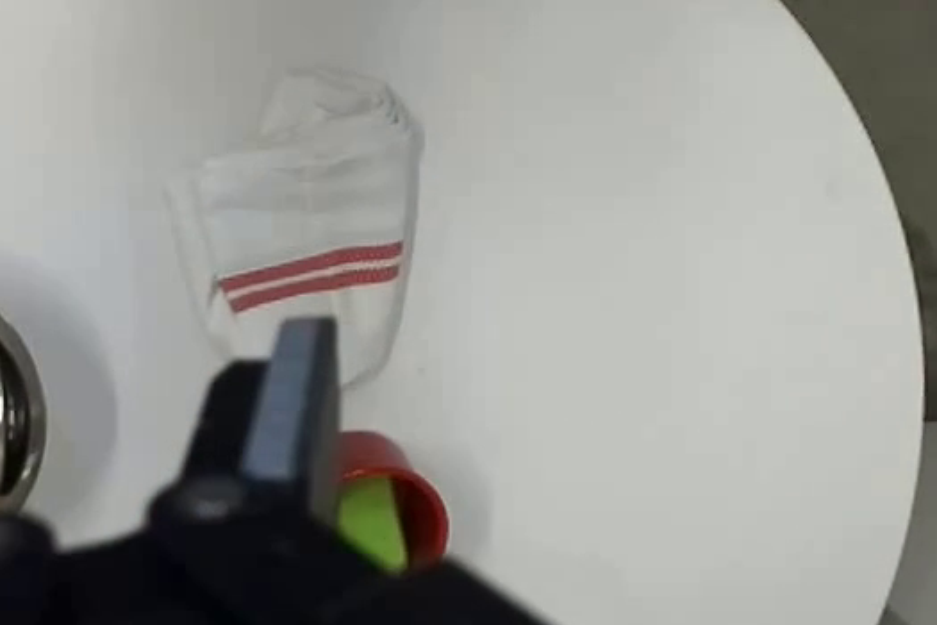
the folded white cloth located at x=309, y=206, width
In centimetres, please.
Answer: Roughly 15.8 cm.
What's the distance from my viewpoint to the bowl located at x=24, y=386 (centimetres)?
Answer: Approximately 76.6 cm.
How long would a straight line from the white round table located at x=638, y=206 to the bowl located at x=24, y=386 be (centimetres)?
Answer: About 41.6 cm, straight-line.
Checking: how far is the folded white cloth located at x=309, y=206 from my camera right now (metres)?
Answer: It's 0.852 m away.
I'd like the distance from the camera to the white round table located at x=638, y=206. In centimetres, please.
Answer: Approximately 89.9 cm.
